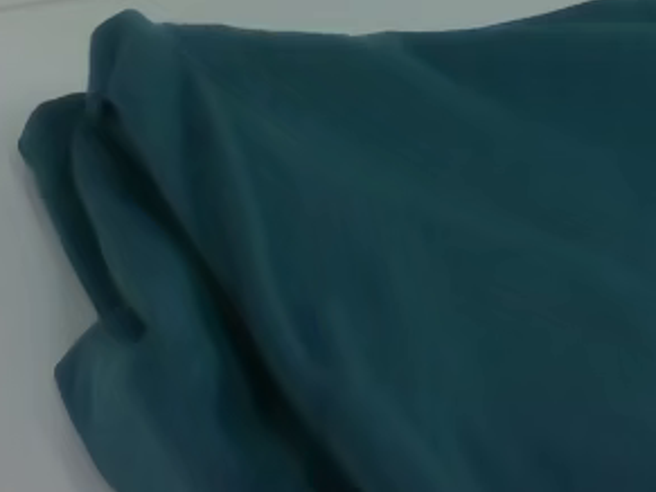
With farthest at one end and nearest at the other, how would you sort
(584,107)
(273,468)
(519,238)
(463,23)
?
1. (463,23)
2. (584,107)
3. (519,238)
4. (273,468)

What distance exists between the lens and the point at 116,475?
25.2 cm

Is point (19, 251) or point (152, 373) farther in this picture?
point (19, 251)

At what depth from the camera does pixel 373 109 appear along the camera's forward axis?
30.5cm

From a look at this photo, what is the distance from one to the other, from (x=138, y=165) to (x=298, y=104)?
41 mm

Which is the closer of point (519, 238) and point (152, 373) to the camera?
point (152, 373)

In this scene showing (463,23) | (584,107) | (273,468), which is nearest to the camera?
(273,468)

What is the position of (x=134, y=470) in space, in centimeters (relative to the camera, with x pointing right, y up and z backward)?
(-3.5, -4.0, -24.7)

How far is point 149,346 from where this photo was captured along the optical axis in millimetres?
240

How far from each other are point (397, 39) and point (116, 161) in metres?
0.086

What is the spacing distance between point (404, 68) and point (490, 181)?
0.038 m

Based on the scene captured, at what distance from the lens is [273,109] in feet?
0.938

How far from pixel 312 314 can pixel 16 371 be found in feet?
0.226

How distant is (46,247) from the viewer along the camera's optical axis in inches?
11.77

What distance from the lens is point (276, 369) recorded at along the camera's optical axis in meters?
0.235

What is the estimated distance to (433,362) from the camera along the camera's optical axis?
9.62 inches

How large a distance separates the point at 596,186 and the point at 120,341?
0.120 m

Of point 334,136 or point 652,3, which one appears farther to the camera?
point 652,3

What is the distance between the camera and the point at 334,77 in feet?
1.009

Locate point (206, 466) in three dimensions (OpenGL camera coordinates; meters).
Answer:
(-0.021, -0.037, -0.234)

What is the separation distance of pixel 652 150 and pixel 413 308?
0.106m

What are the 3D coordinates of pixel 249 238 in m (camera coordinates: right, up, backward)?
(-0.014, 0.001, -0.247)

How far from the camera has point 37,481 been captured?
0.255 meters
